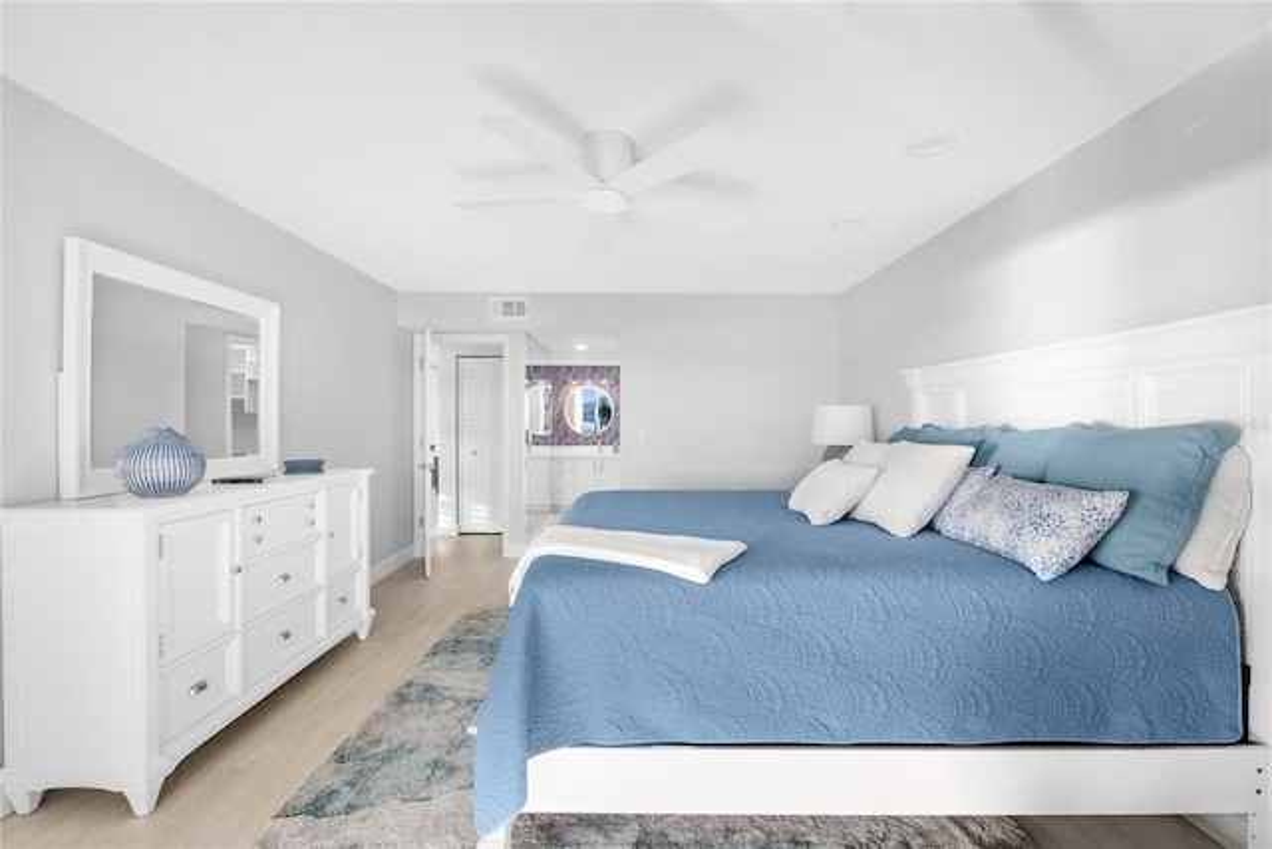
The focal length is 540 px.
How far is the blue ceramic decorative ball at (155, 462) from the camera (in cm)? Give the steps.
Edges: (115, 464), (206, 464)
Physical size ~ 33.0 cm
Size in the image = 206 - 115 = 91 px
Depth = focal length * physical size / size in the image = 540 * 33.0 / 91 = 195.8 cm
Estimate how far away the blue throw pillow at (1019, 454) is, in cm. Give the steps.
Edges: (974, 462), (1064, 429)
Physical size ~ 38.4 cm
Size in the image = sqrt((1064 - 974)**2 + (462 - 429)**2) = 96 px
Depth = focal length * physical size / size in the image = 540 * 38.4 / 96 = 216.0 cm
